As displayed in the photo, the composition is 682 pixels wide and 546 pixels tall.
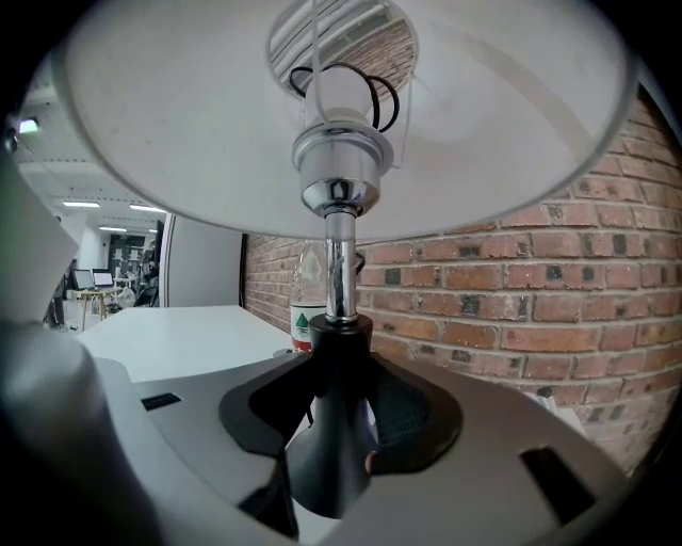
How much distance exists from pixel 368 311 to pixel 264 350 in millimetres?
271

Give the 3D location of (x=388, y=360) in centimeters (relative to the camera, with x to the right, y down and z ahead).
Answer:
(2.6, 5.1, 8.3)

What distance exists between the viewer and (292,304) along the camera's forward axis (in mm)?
187

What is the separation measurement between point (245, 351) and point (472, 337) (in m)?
0.47

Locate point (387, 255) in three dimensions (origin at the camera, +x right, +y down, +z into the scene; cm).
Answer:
(11.4, -4.3, 39.6)

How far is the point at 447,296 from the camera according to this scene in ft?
0.98

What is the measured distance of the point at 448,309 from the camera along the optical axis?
296mm

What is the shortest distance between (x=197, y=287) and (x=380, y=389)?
1239 mm

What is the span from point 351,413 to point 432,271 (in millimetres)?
319

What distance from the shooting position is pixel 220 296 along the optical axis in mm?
965

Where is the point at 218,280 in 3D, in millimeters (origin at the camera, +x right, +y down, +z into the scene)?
(-858, 60, 961)

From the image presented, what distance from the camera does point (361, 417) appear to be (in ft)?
0.29

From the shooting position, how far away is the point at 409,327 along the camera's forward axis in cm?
34.8

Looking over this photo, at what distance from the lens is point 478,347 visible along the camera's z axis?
0.808 feet

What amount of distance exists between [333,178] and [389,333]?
389 mm

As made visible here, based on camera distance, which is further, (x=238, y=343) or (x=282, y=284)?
(x=282, y=284)

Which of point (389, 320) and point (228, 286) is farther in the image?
point (228, 286)

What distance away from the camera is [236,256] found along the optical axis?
1057 millimetres

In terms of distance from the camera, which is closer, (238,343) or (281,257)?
(238,343)

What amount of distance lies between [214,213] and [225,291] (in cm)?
116.9

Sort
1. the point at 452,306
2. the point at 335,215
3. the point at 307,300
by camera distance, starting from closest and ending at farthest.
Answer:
the point at 335,215
the point at 307,300
the point at 452,306

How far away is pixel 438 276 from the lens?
12.36 inches

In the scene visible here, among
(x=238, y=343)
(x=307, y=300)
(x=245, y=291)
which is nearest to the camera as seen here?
(x=307, y=300)
